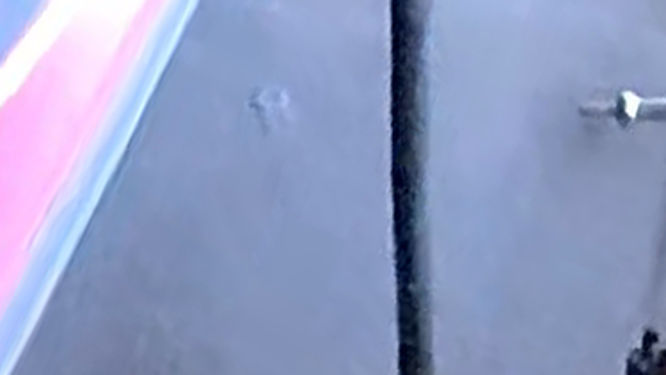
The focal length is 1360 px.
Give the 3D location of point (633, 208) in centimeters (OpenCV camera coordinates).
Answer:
(20.3, 1.5, 90.7)

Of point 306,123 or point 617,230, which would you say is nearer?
point 617,230

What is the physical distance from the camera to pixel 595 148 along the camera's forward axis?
0.94 m

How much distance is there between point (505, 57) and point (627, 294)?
200 millimetres

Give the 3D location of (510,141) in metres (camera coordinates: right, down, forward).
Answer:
(0.123, -0.032, 0.936)

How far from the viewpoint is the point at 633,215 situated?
35.56 inches

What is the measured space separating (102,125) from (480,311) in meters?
0.47

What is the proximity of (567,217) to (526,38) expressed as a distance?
15.1 cm

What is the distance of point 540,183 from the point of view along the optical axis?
91.1cm

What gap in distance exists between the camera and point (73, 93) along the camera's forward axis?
40.1cm

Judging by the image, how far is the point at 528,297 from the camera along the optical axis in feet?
2.81

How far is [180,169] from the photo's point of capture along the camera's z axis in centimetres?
93.0

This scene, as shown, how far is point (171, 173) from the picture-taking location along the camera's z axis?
92.5 centimetres

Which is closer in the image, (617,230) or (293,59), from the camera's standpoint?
(617,230)

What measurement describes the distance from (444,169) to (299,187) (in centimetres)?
11.2

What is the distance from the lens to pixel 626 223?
0.90 metres

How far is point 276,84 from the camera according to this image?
3.225ft

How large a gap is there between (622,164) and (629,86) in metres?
0.06

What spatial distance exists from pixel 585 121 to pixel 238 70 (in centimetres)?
24.9

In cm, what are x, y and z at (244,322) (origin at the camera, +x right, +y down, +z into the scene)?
(-5.7, 8.7, 88.9)
